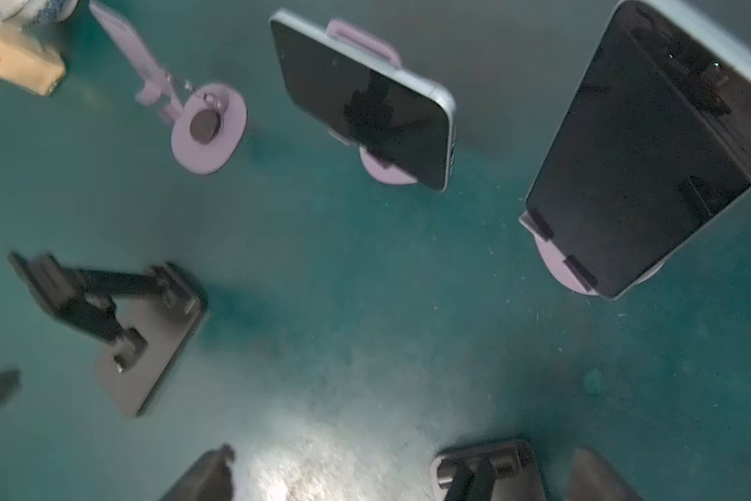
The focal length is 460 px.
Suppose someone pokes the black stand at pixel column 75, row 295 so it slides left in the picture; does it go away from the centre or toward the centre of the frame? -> Away from the centre
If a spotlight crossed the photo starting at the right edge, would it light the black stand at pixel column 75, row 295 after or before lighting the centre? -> After
